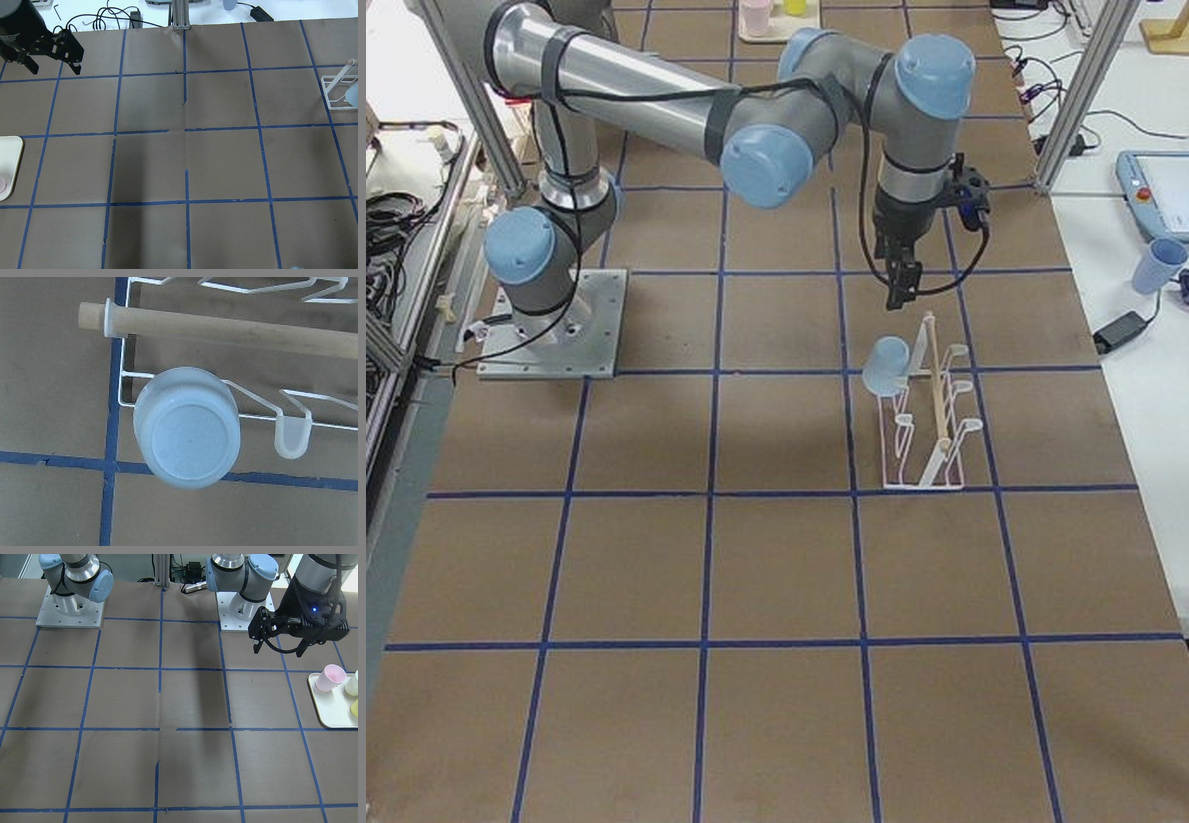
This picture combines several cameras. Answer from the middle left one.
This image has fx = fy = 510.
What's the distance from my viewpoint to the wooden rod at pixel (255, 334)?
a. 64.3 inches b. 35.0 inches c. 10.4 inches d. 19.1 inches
c.
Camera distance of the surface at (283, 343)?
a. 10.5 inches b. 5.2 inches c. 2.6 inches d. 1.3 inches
a.
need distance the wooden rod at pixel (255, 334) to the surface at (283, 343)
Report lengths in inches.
0.6 inches
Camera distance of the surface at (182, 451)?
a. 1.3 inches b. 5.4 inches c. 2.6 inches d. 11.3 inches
d.
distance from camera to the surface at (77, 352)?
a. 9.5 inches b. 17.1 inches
b.
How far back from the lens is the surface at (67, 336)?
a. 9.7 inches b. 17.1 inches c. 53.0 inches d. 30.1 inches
b.
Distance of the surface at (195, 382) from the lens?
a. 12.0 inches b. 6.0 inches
a.
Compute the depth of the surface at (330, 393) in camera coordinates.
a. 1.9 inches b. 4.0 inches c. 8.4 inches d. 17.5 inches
d.
